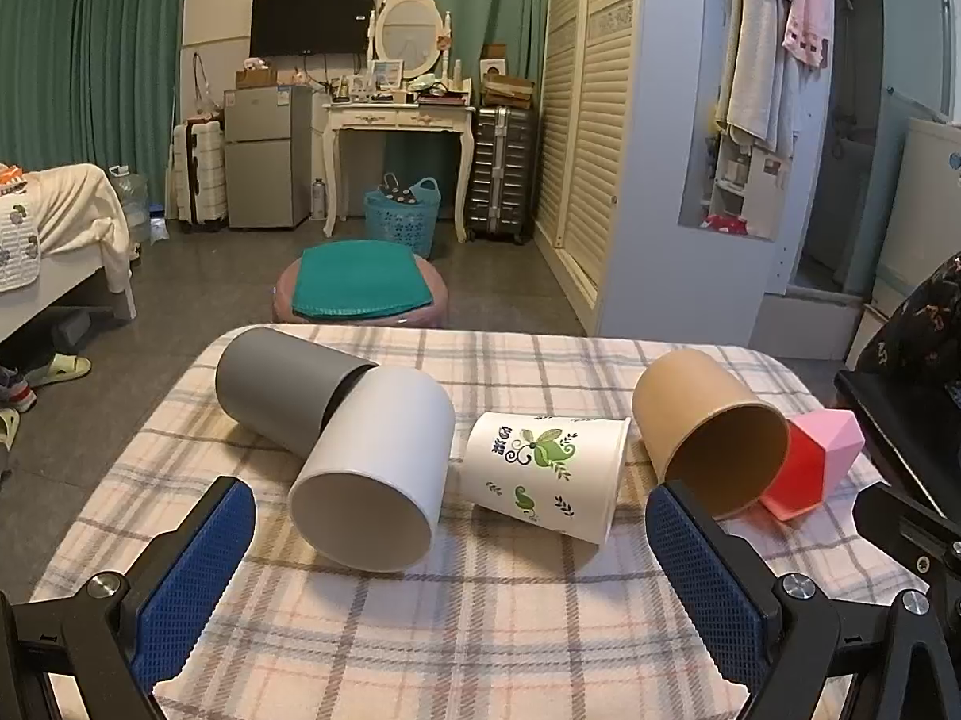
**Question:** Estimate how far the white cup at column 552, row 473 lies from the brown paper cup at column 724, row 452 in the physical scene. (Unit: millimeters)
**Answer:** 151

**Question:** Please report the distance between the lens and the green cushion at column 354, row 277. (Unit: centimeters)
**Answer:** 69.5

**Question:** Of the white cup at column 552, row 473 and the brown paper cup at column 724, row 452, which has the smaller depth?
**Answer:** white cup

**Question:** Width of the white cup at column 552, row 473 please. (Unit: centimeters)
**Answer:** 5.6

